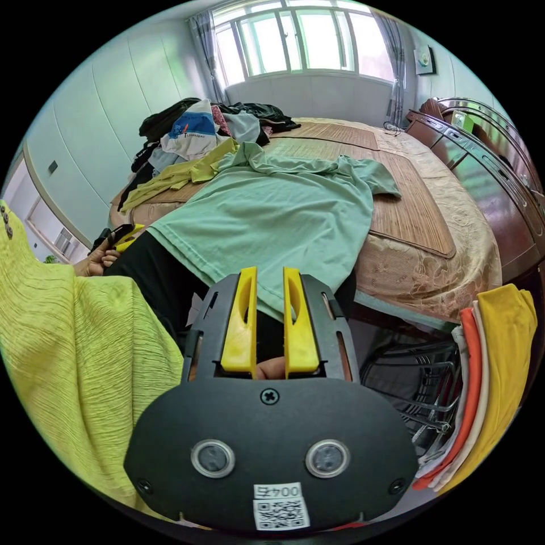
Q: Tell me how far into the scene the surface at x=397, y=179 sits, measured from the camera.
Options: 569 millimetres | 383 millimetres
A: 569 millimetres
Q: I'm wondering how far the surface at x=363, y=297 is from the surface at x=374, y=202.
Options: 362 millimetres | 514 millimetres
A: 362 millimetres
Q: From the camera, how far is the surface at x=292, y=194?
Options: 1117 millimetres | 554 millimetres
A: 554 millimetres
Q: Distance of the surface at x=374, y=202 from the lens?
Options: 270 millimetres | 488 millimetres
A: 488 millimetres
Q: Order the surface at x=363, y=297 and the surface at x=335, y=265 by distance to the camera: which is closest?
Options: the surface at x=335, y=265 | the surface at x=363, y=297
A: the surface at x=335, y=265
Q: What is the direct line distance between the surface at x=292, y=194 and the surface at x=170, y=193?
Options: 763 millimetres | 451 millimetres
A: 763 millimetres
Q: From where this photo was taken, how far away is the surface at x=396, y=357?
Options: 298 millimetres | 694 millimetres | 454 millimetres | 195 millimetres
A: 694 millimetres
